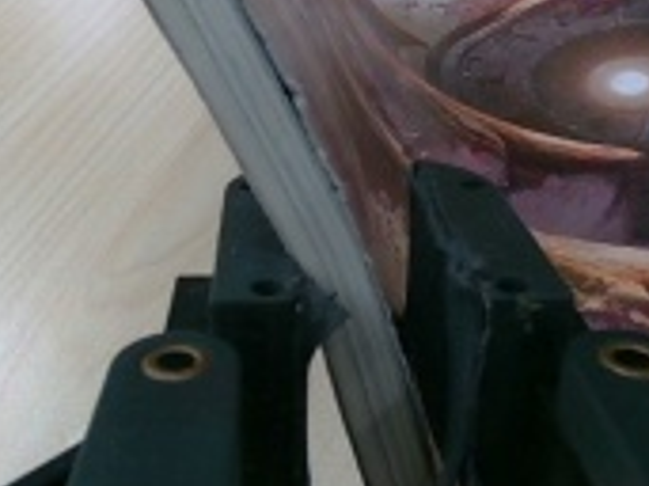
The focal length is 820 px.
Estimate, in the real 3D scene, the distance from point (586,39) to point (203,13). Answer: Around 18.1 centimeters.
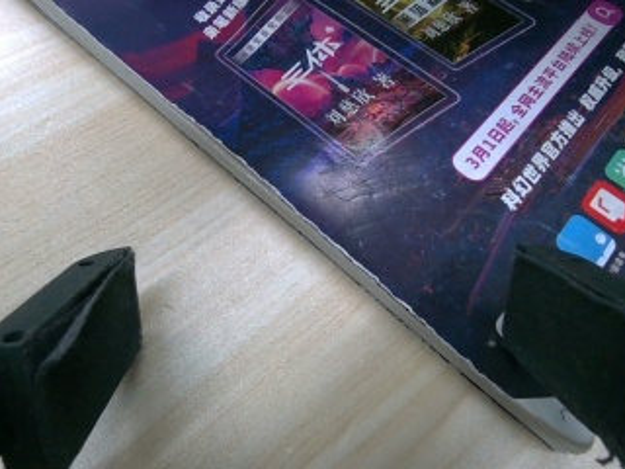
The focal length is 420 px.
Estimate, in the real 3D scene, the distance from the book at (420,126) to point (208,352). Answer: Around 8.7 centimeters.
